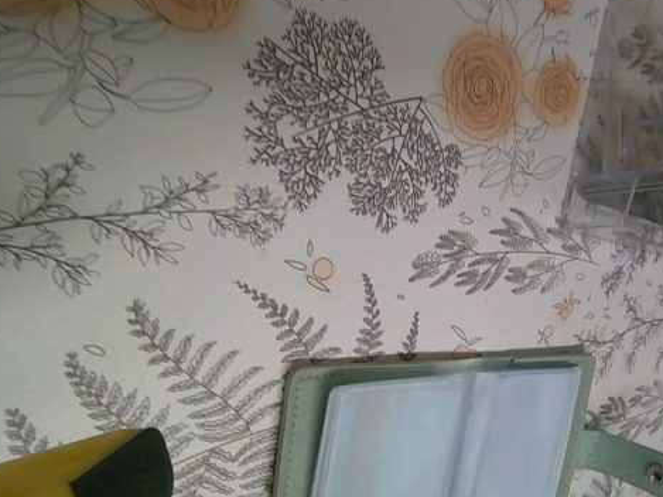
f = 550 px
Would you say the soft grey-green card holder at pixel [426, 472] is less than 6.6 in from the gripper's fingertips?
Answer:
Yes
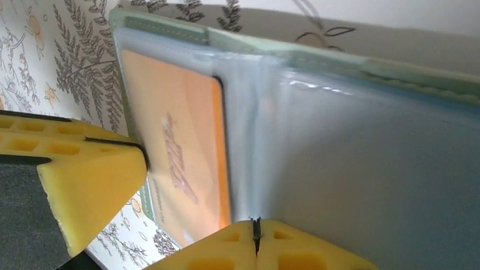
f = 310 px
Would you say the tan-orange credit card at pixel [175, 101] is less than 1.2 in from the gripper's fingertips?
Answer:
No
